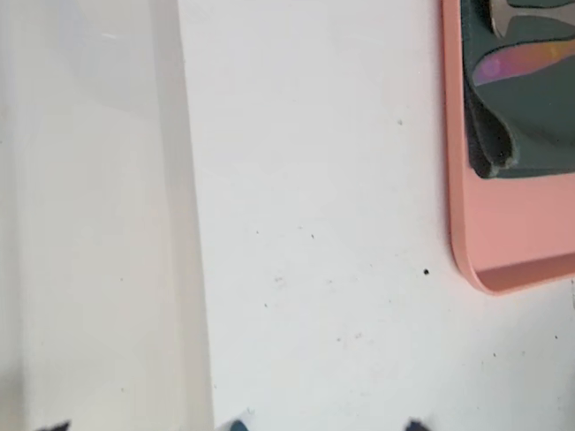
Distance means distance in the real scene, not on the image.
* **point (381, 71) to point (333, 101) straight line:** 4.3 cm
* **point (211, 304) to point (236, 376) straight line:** 3.3 cm
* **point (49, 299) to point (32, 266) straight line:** 1.3 cm
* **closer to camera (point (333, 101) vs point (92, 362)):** point (92, 362)
